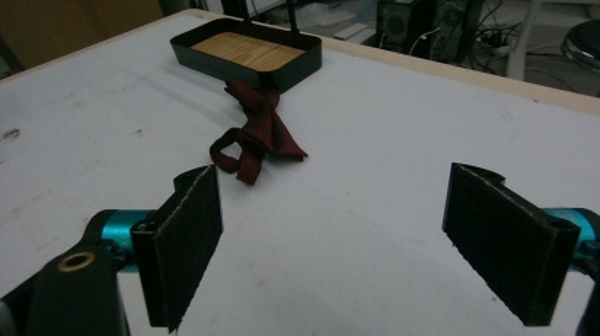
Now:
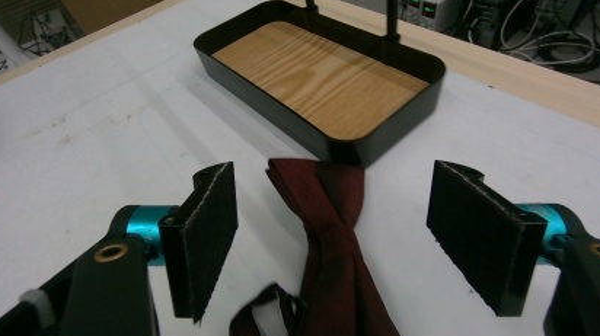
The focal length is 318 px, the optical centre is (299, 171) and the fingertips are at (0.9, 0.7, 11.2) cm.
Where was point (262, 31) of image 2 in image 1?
[216, 38]
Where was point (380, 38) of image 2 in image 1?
[288, 32]
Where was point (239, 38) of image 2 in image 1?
[201, 41]
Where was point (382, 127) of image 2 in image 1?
[286, 66]
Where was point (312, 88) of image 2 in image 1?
[250, 61]
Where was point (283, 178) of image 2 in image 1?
[234, 88]
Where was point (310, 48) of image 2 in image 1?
[248, 44]
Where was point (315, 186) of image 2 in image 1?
[252, 91]
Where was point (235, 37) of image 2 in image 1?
[198, 40]
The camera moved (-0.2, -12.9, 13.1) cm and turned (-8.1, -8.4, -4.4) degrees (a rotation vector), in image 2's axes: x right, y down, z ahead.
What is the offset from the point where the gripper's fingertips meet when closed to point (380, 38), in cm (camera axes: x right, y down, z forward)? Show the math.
In image 1: (288, 32)
Lens distortion: small
Corrected for the turn = (288, 32) rotated by (8.1, 8.4, 4.4) degrees = (349, -26)
Shift in y = -26 - 38 = -64 px
Pixels from centre = -26 - 171 = -197 px
Depth = (focal length × move down - pixels from centre × move ahead) / shift = (318 × (-12.9) - (-197) × 13.1) / (-64) = (-4102.2 - (-2580.7)) / (-64) = -1521.5 / (-64) = 23.8 cm
Right of the camera = (x - centre x) × depth / focal length = (380 - 299) × 23.8 / 318 = 6.1 cm
Down from the camera = (y - centre y) × depth / focal length = (38 - 171) × 23.8 / 318 = -10.0 cm
Offset = (right, down, depth) - fingertips = (6.1, -10.0, 23.8) - (0.9, 0.7, 11.2) = (5.2, -10.7, 12.6) cm
Between the fingers? no
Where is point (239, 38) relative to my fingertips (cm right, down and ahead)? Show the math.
In image 1: (201, 41)
Lens distortion: small
Corrected for the turn = (201, 41) rotated by (8.1, 8.4, 4.4) degrees = (257, -16)
Shift in y = -16 - 38 = -54 px
Pixels from centre = -16 - 171 = -187 px
Depth = (focal length × move down - pixels from centre × move ahead) / shift = (318 × (-12.9) - (-187) × 13.1) / (-54) = (-4102.2 - (-2449.7)) / (-54) = -1652.5 / (-54) = 30.6 cm
Right of the camera = (x - centre x) × depth / focal length = (239 - 299) × 30.6 / 318 = -5.8 cm
Down from the camera = (y - centre y) × depth / focal length = (38 - 171) × 30.6 / 318 = -12.8 cm
Offset = (right, down, depth) - fingertips = (-5.8, -12.8, 30.6) - (0.9, 0.7, 11.2) = (-6.7, -13.5, 19.4) cm
Between the fingers? no
